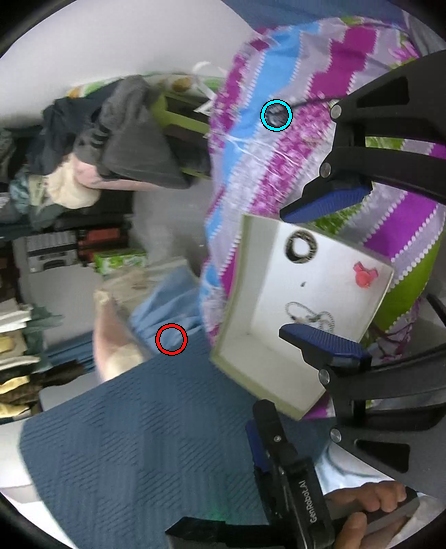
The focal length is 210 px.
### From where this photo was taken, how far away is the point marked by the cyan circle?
Depth: 27 centimeters.

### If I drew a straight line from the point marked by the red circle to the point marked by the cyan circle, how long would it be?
They're about 48 centimeters apart.

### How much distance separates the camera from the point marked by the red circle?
It's roughly 43 centimeters from the lens.

